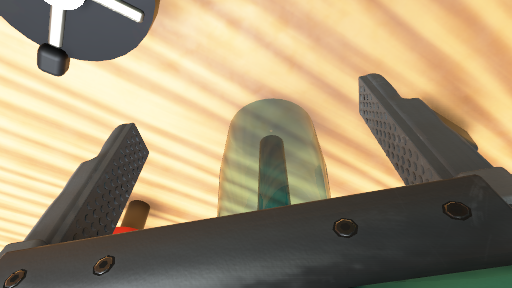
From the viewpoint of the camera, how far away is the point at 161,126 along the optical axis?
393mm

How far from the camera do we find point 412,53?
321 millimetres

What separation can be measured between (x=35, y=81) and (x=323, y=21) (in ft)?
1.077

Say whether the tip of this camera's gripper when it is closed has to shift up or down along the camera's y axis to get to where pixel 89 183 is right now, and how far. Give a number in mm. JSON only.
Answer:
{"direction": "down", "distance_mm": 28}

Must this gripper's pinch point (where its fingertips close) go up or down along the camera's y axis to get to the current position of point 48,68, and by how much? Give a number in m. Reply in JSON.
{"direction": "up", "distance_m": 0.045}

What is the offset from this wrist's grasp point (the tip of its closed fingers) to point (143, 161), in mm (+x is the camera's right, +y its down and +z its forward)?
(-52, 22, 1)

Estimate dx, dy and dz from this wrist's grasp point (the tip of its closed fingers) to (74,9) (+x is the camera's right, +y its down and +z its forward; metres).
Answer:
(-0.122, -0.081, 0.059)

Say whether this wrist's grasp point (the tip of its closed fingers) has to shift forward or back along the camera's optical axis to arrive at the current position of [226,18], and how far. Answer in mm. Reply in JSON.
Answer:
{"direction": "forward", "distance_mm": 145}

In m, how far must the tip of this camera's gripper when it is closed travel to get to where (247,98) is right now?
0.214

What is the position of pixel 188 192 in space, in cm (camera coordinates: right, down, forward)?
(-10.9, 7.9, 48.9)

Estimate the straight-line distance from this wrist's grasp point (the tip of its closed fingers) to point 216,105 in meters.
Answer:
0.224

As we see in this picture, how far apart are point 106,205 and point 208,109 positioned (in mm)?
265

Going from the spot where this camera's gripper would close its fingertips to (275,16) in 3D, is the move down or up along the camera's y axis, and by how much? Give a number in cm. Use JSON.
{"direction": "up", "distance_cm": 11.1}

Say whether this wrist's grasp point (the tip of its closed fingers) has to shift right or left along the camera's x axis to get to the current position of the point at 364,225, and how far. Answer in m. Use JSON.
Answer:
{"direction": "right", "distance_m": 0.026}

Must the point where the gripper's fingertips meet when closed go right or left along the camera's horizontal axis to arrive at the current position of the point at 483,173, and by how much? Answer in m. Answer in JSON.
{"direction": "right", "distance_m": 0.062}

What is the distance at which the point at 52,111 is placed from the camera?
14.87 inches

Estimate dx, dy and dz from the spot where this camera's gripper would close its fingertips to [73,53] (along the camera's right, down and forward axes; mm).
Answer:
(-137, -57, 82)

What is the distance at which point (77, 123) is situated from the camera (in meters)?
0.391

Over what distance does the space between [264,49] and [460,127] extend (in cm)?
26.7

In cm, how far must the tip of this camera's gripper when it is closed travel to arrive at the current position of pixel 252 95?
21.2
